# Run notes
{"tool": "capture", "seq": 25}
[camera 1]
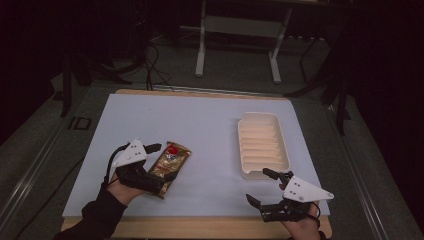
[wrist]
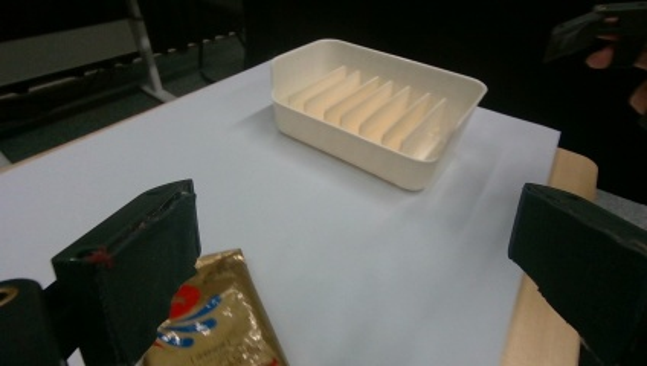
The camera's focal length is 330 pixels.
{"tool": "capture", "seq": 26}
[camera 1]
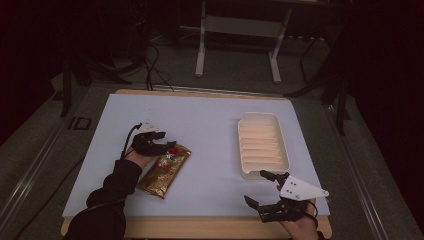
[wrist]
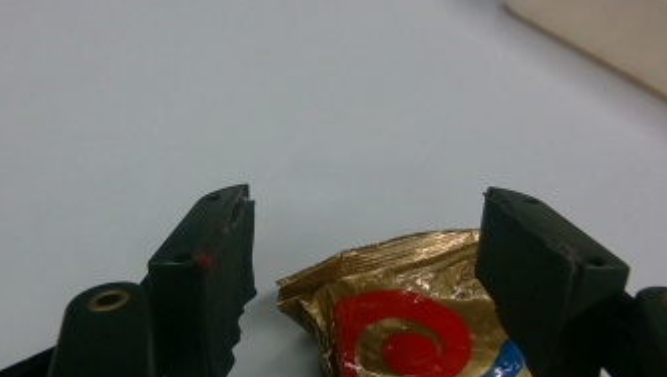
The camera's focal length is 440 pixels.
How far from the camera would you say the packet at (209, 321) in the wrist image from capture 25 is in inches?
About 8.7 inches

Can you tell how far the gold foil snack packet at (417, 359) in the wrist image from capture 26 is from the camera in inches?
About 4.6 inches

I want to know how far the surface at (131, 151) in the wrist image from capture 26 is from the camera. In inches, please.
About 7.3 inches

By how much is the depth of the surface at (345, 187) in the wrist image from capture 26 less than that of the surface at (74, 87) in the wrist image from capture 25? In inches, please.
64.5 inches

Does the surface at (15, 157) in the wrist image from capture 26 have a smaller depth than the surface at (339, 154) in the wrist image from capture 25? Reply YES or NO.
YES

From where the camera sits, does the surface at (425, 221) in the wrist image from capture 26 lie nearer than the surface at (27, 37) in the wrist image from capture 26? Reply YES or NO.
YES

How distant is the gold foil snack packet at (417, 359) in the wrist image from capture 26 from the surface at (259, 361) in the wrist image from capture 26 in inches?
About 2.0 inches

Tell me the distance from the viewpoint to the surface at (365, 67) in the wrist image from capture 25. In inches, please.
About 18.0 inches

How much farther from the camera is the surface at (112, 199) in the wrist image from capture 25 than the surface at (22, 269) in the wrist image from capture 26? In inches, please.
7.5 inches

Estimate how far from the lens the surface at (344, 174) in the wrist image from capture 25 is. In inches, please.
About 15.3 inches

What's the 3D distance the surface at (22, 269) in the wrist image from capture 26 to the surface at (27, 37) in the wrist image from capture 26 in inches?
About 5.7 inches

